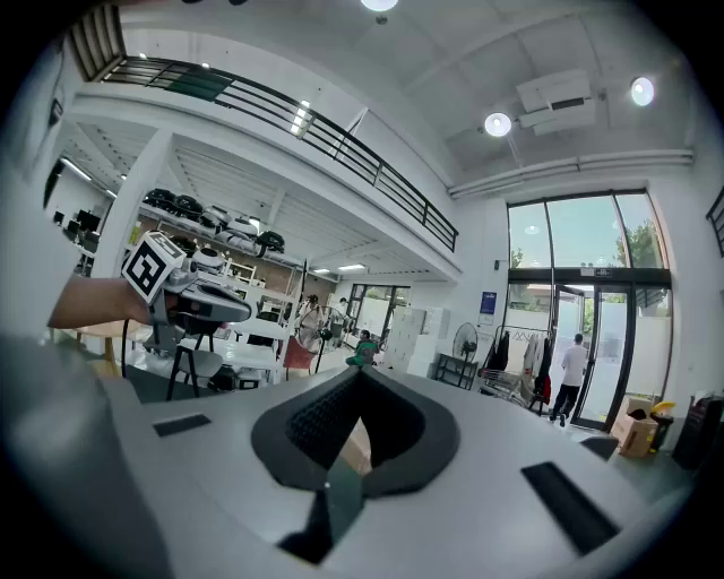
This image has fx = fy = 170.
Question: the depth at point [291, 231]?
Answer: 3812 mm

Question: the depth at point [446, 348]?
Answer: 3426 mm

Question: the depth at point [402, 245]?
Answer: 2653 mm

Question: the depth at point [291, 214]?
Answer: 3015 mm

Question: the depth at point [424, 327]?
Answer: 3743 mm

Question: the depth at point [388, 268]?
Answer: 5065 mm

